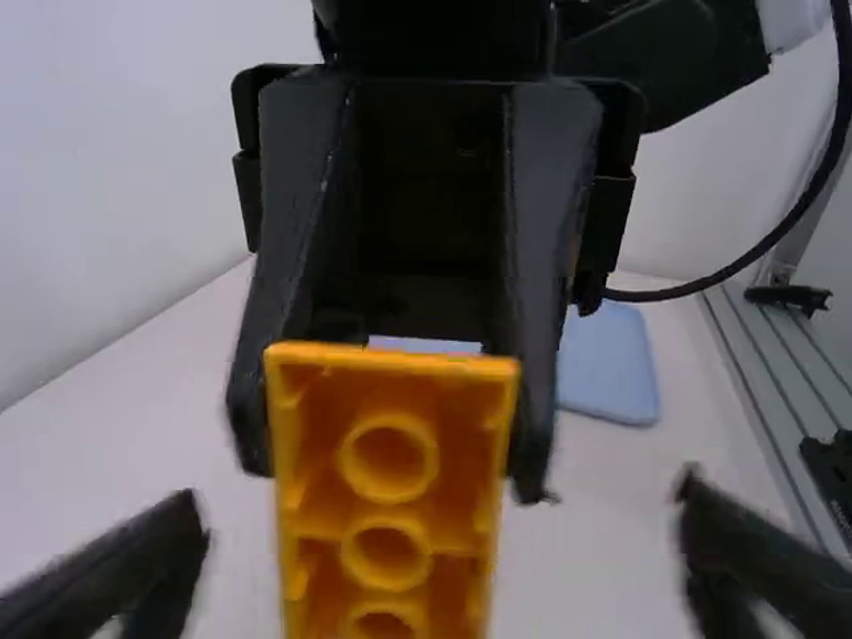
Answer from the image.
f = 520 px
Prompt: Depth to the brick, please. [cm] Leave out the unit.
Response: 7.0

Prompt: From the camera's perspective on the wrist, up or down to point at the brick?
Response: up

Prompt: How far must the arm move sideways so the gripper is aligned with the brick? [cm] Leave out the unit. Positive means right.
Response: -0.7

